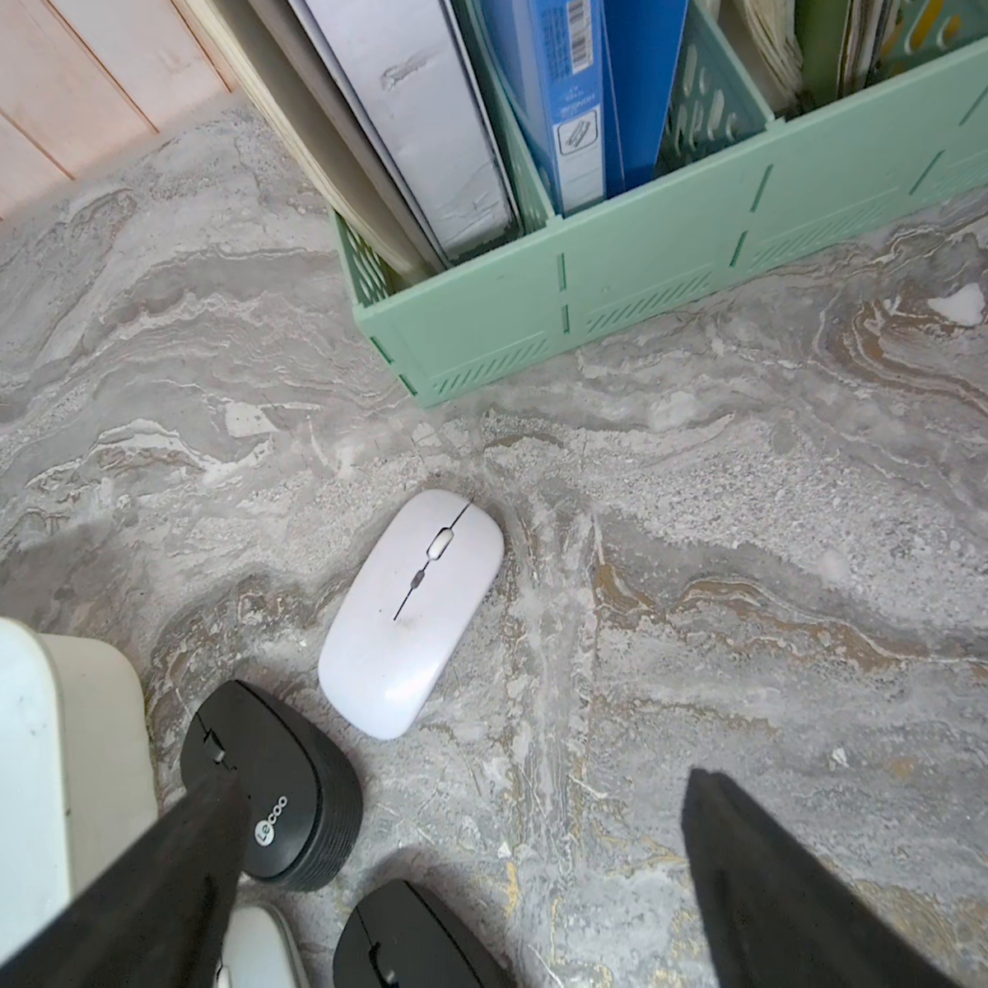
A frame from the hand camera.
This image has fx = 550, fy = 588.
how much do we shift the wrist sideways to center the fingers on the black mouse seen at (250, 735)
Give it in inches. Roughly is fine. Digits only. Use signs: + is right. -4
What's the remaining forward stroke to the black mouse seen at (250, 735), in inches? Roughly is fine. Digits only. 5
